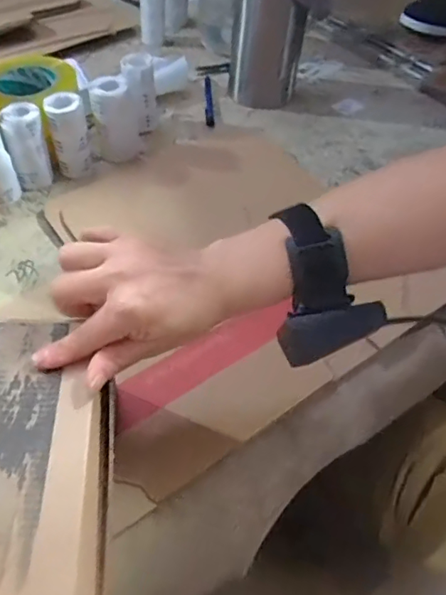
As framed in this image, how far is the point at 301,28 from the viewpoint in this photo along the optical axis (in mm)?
737

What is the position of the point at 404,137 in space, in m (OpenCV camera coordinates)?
(0.258, -0.232, 0.764)

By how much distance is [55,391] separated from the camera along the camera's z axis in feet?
1.084

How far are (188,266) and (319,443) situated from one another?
0.706 feet

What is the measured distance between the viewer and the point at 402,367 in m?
0.535

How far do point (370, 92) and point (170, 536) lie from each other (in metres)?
0.734

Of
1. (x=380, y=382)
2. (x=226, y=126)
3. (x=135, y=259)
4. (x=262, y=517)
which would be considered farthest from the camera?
(x=226, y=126)

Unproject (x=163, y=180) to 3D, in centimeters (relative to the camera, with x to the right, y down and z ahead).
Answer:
(-7.5, -14.7, 63.9)

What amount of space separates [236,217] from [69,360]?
0.337 m

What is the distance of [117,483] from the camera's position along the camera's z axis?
40.7cm

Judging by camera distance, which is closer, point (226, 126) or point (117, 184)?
point (117, 184)

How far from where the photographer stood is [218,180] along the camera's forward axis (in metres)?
0.654

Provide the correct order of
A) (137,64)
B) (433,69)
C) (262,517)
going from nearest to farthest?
(262,517) < (137,64) < (433,69)

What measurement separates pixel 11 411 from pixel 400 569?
398 mm

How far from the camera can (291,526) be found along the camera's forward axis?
1.856 ft

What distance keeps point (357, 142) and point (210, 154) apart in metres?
0.214

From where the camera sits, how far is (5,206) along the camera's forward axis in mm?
599

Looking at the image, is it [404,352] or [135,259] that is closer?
[135,259]

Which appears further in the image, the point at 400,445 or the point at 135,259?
the point at 400,445

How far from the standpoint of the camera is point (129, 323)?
1.057 feet

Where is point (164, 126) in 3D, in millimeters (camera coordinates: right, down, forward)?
(-85, -248, 730)

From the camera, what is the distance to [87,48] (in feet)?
2.985
